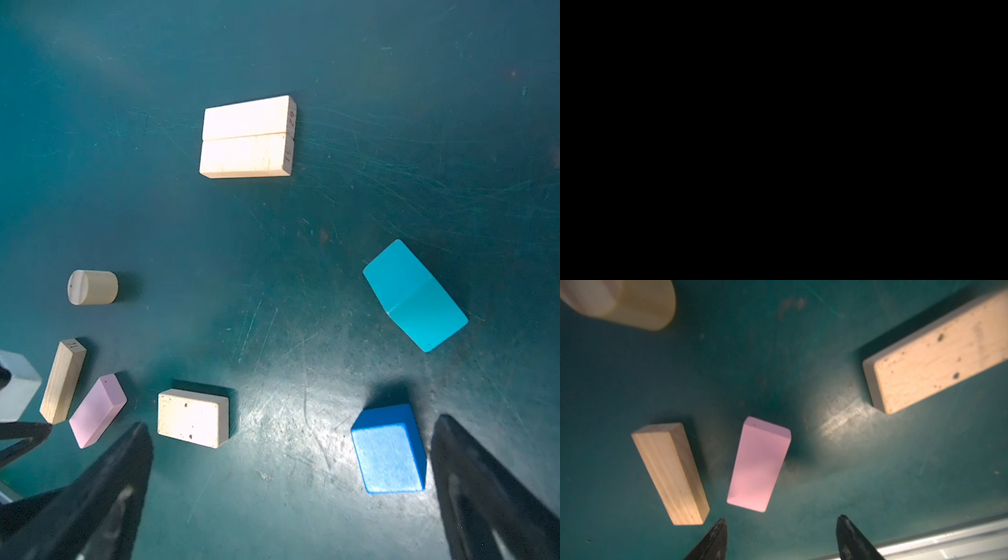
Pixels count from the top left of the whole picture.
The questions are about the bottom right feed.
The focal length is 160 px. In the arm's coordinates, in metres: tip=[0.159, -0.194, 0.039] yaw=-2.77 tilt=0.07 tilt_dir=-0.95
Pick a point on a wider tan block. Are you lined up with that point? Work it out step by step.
Wider tan block: pixel (938, 353)
Going straight down, the gripper lands at: (780, 482)
Error right in the image ≈ 0.077 m
Error up in the image ≈ 0.087 m
Image right, in the arm's axes = (cos(yaw), sin(yaw)) = (cos(-2.77), sin(-2.77)) = (-0.932, -0.363)
Image up, in the arm's axes = (-sin(yaw), cos(yaw)) = (0.363, -0.932)
Move = error right · image right + error up · image up = 0.077 · (-0.932, -0.363) + 0.087 · (0.363, -0.932) = (-0.040, -0.109) m
New position = tip + move = (0.159, -0.194) + (-0.040, -0.109) = (0.119, -0.303) m
Distance to move = √((-0.040)² + (-0.109)²) = 0.116 m
Lined up (within 0.02 m)? 0.116 ≥ 0.02, so no
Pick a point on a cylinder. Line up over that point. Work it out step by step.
Cylinder: pixel (621, 301)
Going straight down, the gripper lands at: (780, 482)
Error right in the image ≈ -0.057 m
Error up in the image ≈ 0.102 m
Image right, in the arm's axes = (cos(yaw), sin(yaw)) = (cos(-2.77), sin(-2.77)) = (-0.932, -0.363)
Image up, in the arm's axes = (-sin(yaw), cos(yaw)) = (0.363, -0.932)
Move = error right · image right + error up · image up = -0.057 · (-0.932, -0.363) + 0.102 · (0.363, -0.932) = (0.090, -0.074) m
New position = tip + move = (0.159, -0.194) + (0.090, -0.074) = (0.249, -0.268) m
Distance to move = √(0.090² + (-0.074)²) = 0.117 m
Lined up to begin with (within 0.02 m)? 0.117 ≥ 0.02, so no
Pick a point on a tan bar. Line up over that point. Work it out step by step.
Tan bar: pixel (670, 474)
Going straight down, the gripper lands at: (780, 482)
Error right in the image ≈ -0.074 m
Error up in the image ≈ 0.017 m
Image right, in the arm's axes = (cos(yaw), sin(yaw)) = (cos(-2.77), sin(-2.77)) = (-0.932, -0.363)
Image up, in the arm's axes = (-sin(yaw), cos(yaw)) = (0.363, -0.932)
Move = error right · image right + error up · image up = -0.074 · (-0.932, -0.363) + 0.017 · (0.363, -0.932) = (0.075, 0.011) m
New position = tip + move = (0.159, -0.194) + (0.075, 0.011) = (0.234, -0.183) m
Distance to move = √(0.075² + 0.011²) = 0.076 m
Lined up to begin with (within 0.02 m)? 0.076 ≥ 0.02, so no
